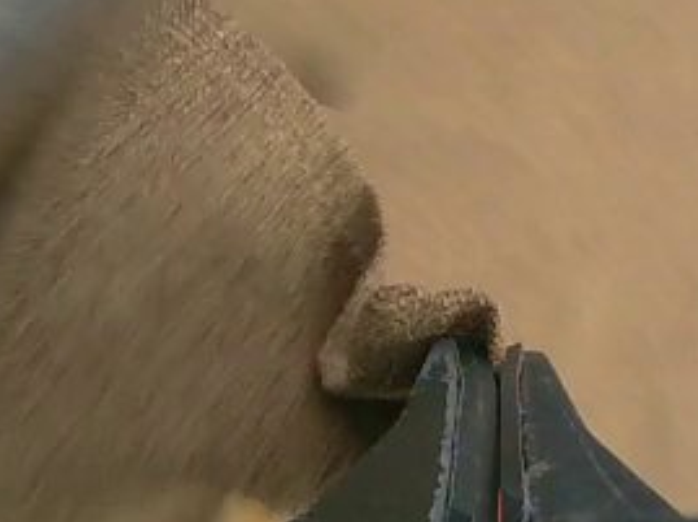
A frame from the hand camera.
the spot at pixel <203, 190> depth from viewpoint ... 7.1 inches
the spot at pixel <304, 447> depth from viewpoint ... 7.2 inches
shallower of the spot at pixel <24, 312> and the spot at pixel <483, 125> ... the spot at pixel <24, 312>
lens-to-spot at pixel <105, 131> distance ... 7.0 inches
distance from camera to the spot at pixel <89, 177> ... 6.9 inches
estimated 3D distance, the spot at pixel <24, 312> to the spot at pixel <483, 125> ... 5.5 inches
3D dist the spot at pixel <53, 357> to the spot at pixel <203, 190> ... 1.4 inches
